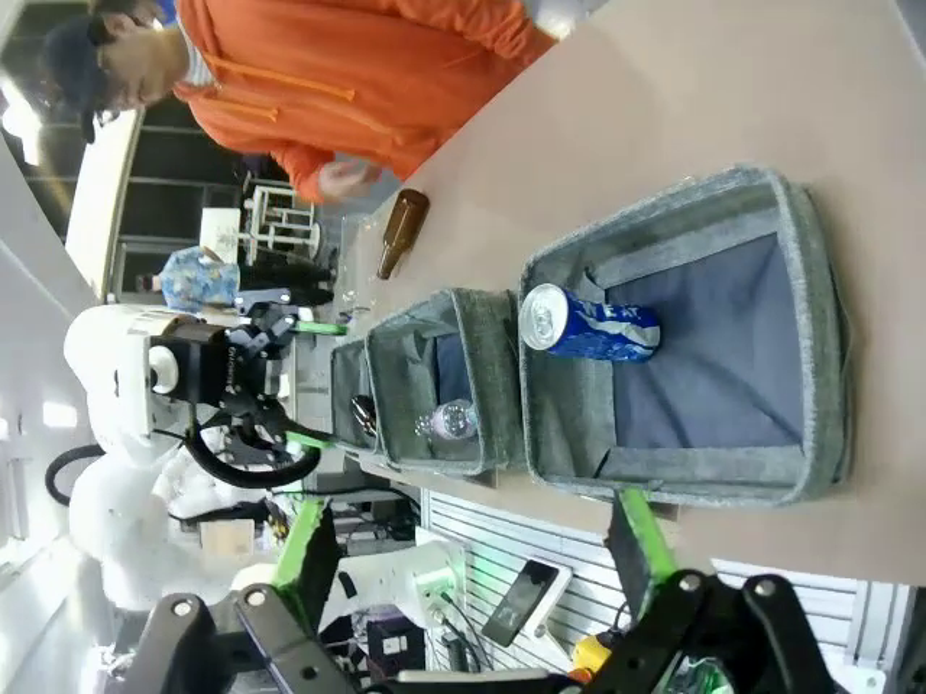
Determine the physical width of the can near <586, 323>. Answer in a sentence. Answer: The width of the can near <586, 323> is 0.046 m.
How far off is the basket near <819, 360> from whoever took this picture? Answer in a sentence. Answer: The camera's distance to the basket near <819, 360> comes out to 0.260 m.
How far back from the lens is the can near <586, 323>? Answer in a sentence. Answer: The distance from the camera to the can near <586, 323> is 0.393 m.
